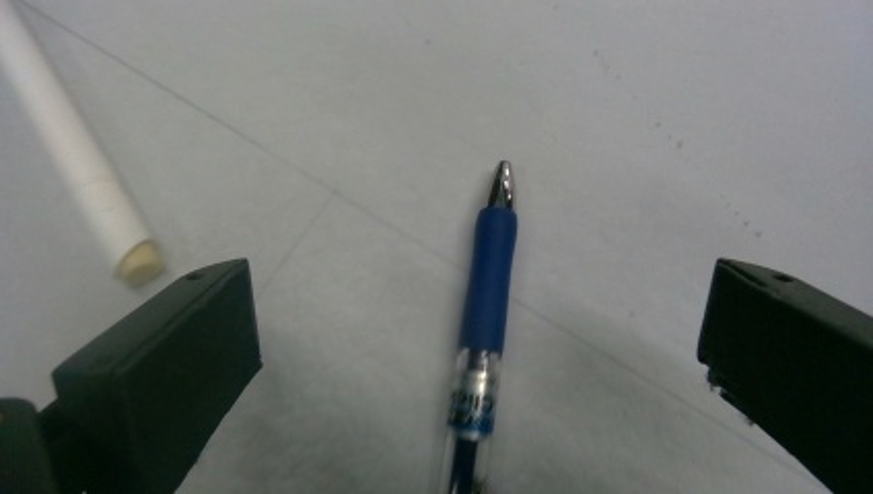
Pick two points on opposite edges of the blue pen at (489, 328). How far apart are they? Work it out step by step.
True size ≈ 1.2 cm
Opposite edges: (461, 325), (506, 330)
Size in the image = sqrt((506 - 461)^2 + (330 - 325)^2) = 45 px
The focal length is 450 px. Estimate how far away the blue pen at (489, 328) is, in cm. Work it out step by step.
Depth = focal length * true size / size in the image = 450 * 1.2 / 45 = 12.0 cm
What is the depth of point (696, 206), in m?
0.137
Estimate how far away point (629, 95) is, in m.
0.146
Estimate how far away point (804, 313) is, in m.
0.069
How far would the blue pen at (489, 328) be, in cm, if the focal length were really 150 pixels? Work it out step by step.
Depth = focal length * true size / size in the image = 150 * 1.2 / 45 = 4.0 cm
